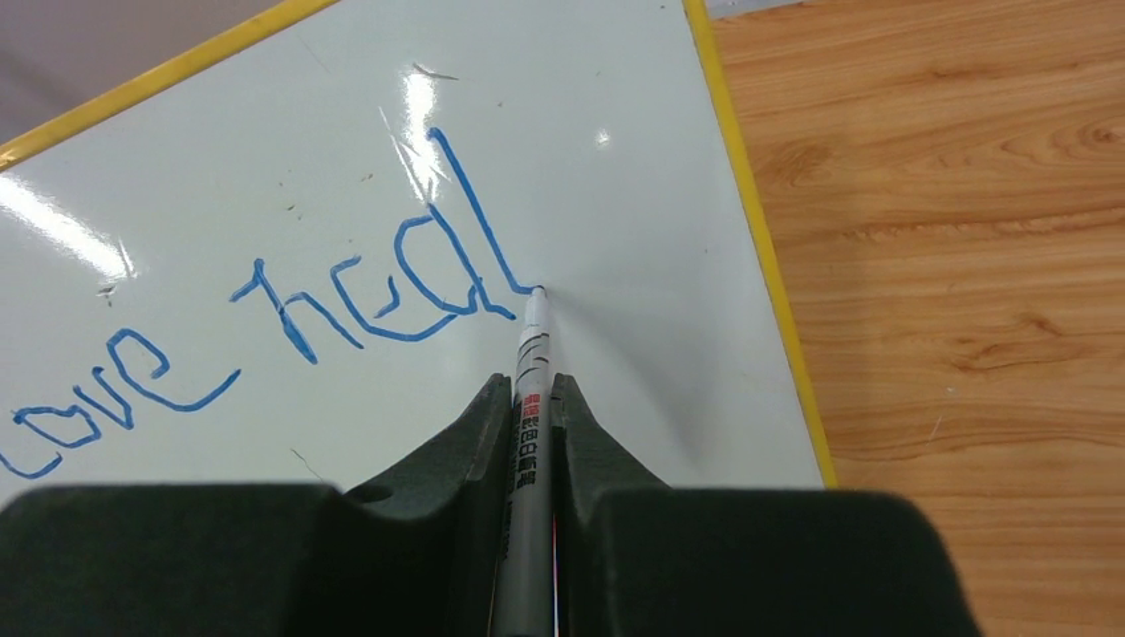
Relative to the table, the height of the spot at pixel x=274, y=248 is 8.0 inches.
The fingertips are 7.5 inches off the table.
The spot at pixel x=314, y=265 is 7.7 inches above the table.
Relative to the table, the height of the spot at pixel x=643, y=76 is 8.2 inches.
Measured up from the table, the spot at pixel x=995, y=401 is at 0.0 inches.
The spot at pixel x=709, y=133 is 7.6 inches above the table.
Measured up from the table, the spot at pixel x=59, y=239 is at 8.8 inches.
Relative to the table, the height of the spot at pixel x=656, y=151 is 7.6 inches.
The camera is 12.9 inches above the table.
